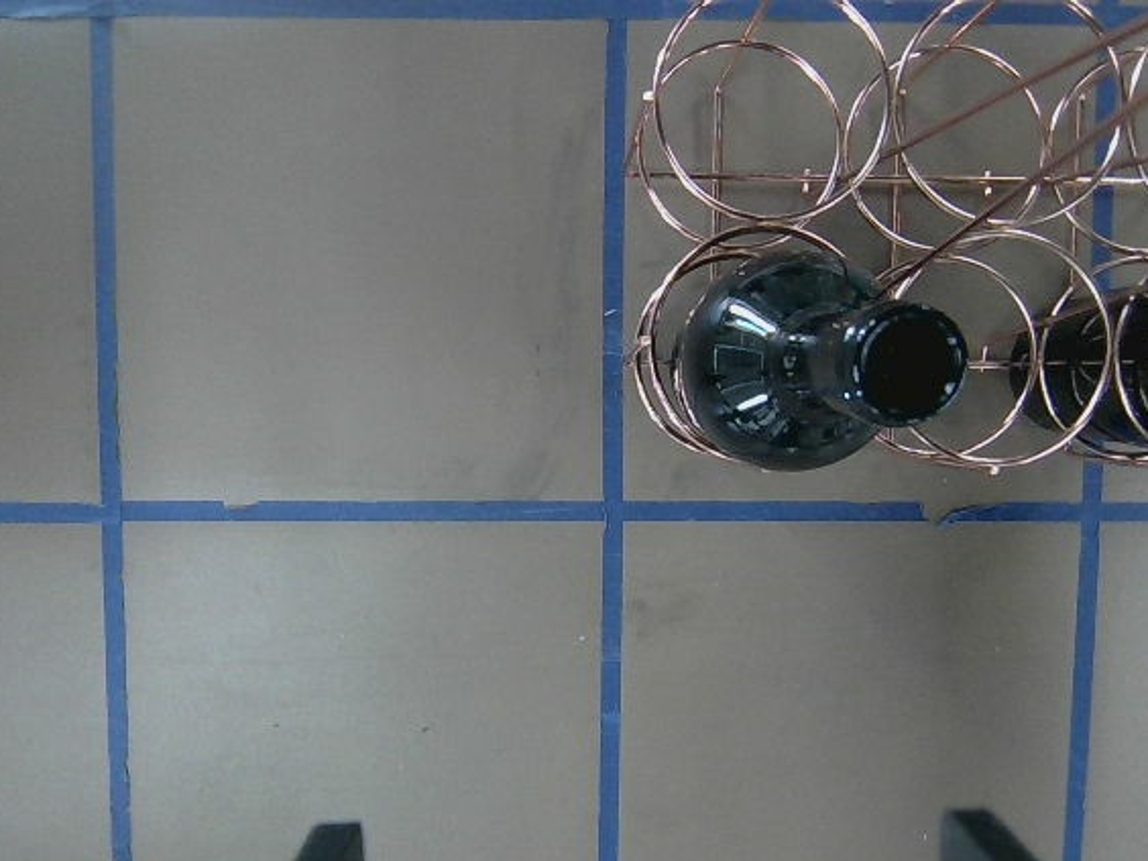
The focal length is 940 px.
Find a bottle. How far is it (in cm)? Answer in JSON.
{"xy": [796, 361], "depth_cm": 26.4}
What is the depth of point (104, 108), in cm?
44.4
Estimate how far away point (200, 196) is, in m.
0.448
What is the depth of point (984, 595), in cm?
47.0
